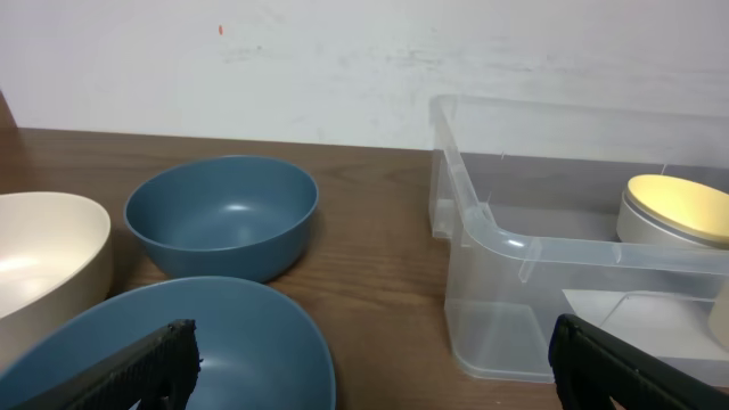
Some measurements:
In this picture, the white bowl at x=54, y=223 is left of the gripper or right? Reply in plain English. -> Left!
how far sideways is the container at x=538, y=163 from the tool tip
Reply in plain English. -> I'd say 20.4 centimeters right.
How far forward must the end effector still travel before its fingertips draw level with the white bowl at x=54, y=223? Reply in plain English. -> Roughly 22.0 centimeters ahead of the tips.
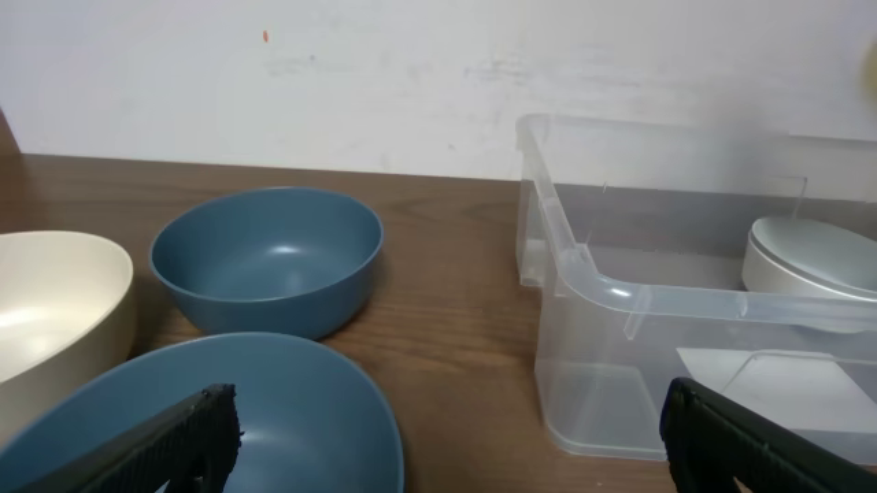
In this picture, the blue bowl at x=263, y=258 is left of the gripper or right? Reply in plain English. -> Left!
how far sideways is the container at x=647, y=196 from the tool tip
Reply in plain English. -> I'd say 20.4 centimeters right.
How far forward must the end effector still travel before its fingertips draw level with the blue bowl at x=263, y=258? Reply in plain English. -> Roughly 28.5 centimeters ahead of the tips.
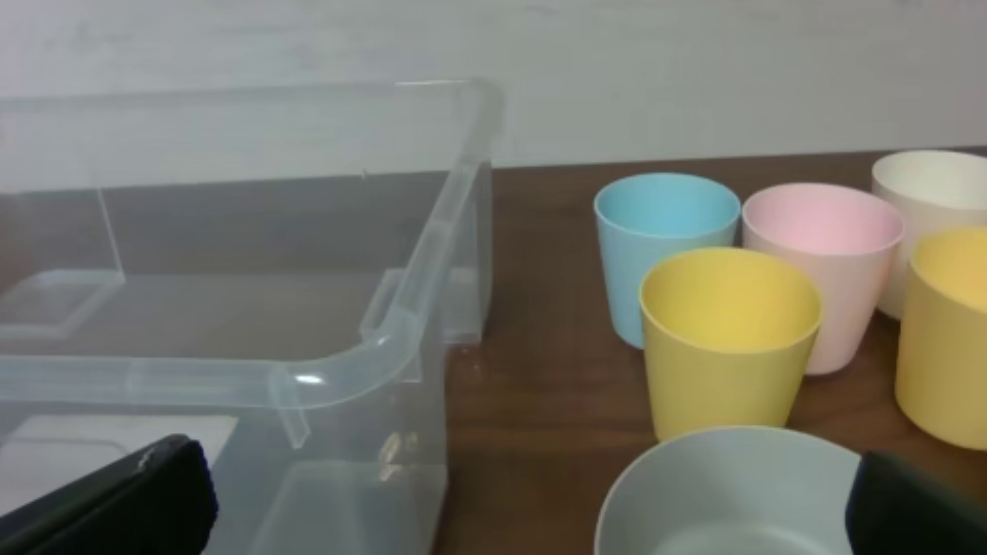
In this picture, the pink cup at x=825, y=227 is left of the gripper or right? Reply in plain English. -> Right!
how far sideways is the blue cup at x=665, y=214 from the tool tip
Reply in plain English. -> I'd say 8.1 centimeters right.
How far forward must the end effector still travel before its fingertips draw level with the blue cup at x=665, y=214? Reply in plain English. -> Roughly 28.7 centimeters ahead of the tips.
